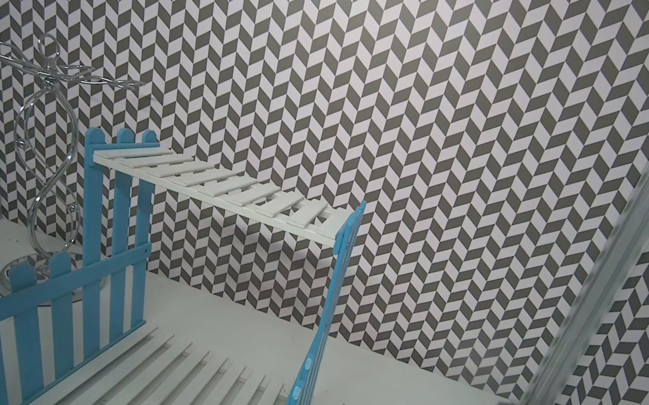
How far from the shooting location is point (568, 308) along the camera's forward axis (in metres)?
0.559

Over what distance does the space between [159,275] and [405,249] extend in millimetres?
487

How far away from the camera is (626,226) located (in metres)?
0.513

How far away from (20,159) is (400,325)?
80.9 centimetres

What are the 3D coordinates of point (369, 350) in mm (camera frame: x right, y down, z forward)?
(84, 266, 620)

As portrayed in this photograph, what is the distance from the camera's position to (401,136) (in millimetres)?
546

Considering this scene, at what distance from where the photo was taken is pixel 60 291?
0.344m

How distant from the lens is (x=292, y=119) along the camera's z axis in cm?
56.3

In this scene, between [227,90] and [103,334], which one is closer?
[103,334]

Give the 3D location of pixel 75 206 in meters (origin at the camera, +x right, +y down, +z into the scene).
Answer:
(-0.511, 0.009, 0.639)

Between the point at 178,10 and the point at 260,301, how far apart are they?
1.640ft

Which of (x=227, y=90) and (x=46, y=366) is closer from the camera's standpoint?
(x=46, y=366)

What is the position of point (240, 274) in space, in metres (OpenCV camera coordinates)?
(-0.164, 0.134, 0.628)

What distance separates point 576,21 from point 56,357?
2.545 feet

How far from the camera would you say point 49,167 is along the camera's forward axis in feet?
2.059

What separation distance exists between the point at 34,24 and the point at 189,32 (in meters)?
0.304

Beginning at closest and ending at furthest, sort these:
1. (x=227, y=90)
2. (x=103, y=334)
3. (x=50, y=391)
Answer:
(x=50, y=391) → (x=103, y=334) → (x=227, y=90)

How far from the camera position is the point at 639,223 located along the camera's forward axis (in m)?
0.503

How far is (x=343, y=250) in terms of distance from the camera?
0.314 m

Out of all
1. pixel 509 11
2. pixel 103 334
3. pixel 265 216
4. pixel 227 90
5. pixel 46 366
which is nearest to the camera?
pixel 265 216

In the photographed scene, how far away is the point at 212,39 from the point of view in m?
0.554

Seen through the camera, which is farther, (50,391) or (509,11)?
(509,11)

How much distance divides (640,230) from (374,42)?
0.458 m
